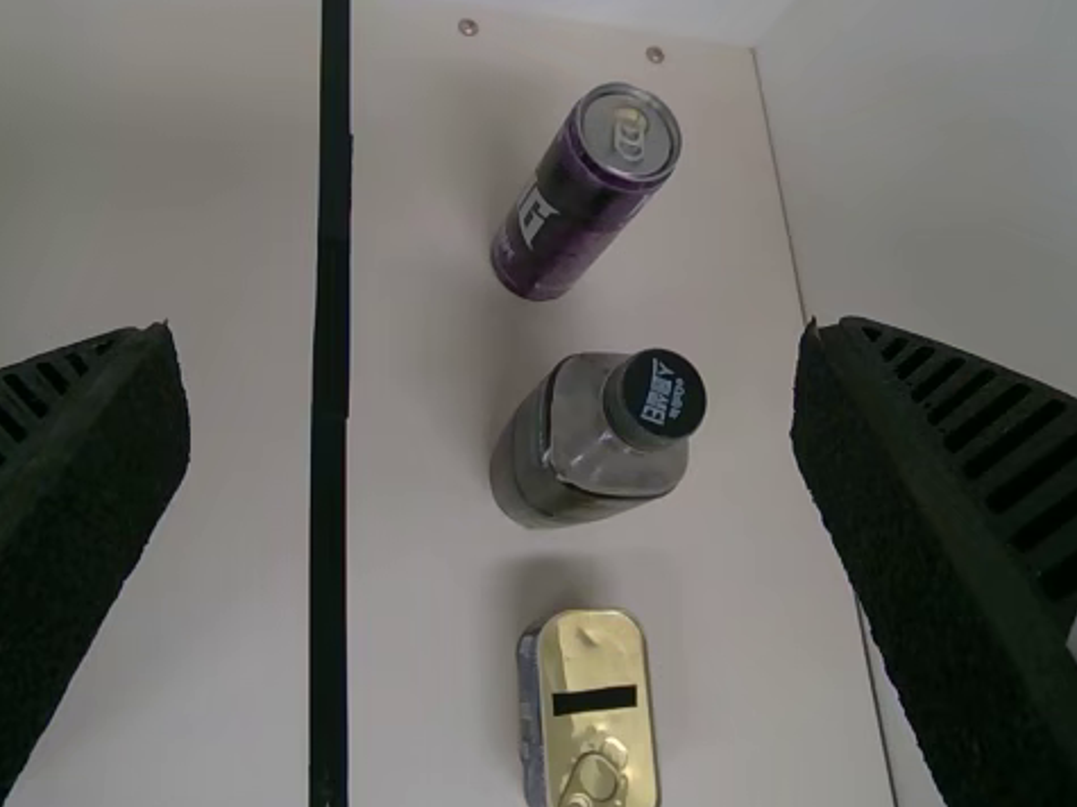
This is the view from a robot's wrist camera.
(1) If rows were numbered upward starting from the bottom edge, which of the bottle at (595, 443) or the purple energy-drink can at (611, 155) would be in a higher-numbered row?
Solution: the purple energy-drink can
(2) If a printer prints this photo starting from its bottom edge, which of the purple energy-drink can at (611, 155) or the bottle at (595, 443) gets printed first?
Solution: the bottle
